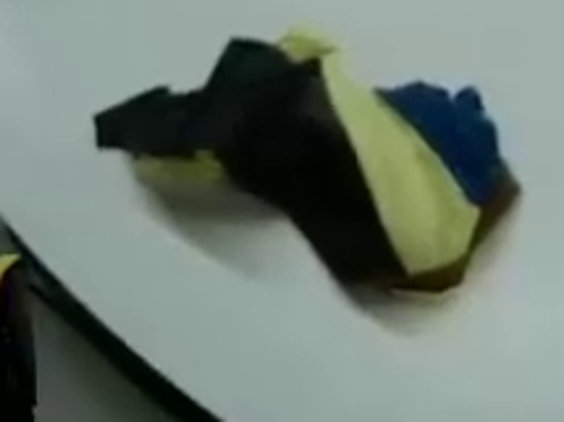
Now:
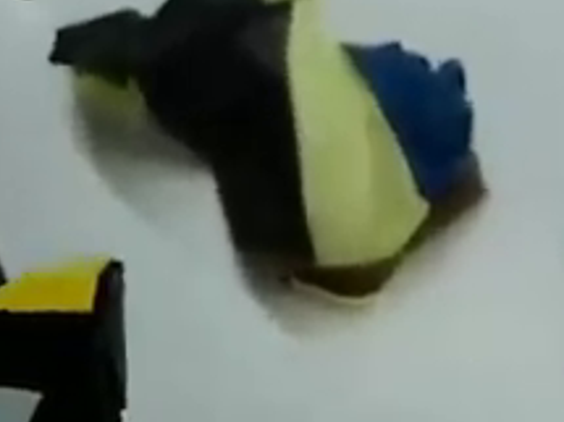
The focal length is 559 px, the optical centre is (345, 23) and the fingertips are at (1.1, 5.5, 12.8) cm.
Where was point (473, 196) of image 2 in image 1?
[510, 195]
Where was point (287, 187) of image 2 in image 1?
[366, 218]
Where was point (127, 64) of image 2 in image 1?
[190, 140]
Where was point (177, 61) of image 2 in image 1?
[243, 130]
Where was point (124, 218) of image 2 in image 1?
[222, 274]
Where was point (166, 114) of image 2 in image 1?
[242, 177]
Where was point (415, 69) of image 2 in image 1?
[439, 100]
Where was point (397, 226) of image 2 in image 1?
[459, 232]
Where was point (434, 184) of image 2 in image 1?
[479, 192]
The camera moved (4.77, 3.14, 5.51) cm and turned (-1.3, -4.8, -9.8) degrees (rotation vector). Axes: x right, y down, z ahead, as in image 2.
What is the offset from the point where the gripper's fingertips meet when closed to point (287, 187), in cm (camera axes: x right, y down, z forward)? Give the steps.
Match in image 1: (366, 218)
Lens distortion: small
With the camera's turn undone = (366, 218) rotated by (1.3, 4.8, 9.8) degrees = (380, 209)
Shift in x = 380 - 287 = 93 px
Pixels from centre = 380 - 345 = 35 px
Depth = (focal length * move right - pixels from centre * move ahead) / shift = (559 * 4.77 - 35 * 5.51) / 93 = (2666.43 - 192.85) / 93 = 2473.58 / 93 = 26.6 cm
Right of the camera ~ -2.9 cm
Down from the camera ~ 8.1 cm
Offset = (right, down, depth) - fingertips = (-2.9, 8.1, 26.6) - (1.1, 5.5, 12.8) = (-4.0, 2.6, 13.8) cm
Would closing now pinch that exact spot? no
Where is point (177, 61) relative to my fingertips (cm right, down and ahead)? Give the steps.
Match in image 1: (243, 130)
Lens distortion: small
With the camera's turn undone = (243, 130) rotated by (1.3, 4.8, 9.8) degrees = (276, 101)
Shift in x = 276 - 177 = 99 px
Pixels from centre = 276 - 345 = -69 px
Depth = (focal length * move right - pixels from centre * move ahead) / shift = (559 * 4.77 - (-69) * 5.51) / 99 = (2666.43 - (-380.19)) / 99 = 3046.62 / 99 = 30.8 cm
Right of the camera ~ -9.6 cm
Down from the camera ~ 2.2 cm
Offset = (right, down, depth) - fingertips = (-9.6, 2.2, 30.8) - (1.1, 5.5, 12.8) = (-10.7, -3.3, 18.0) cm
Would closing now pinch that exact spot? no
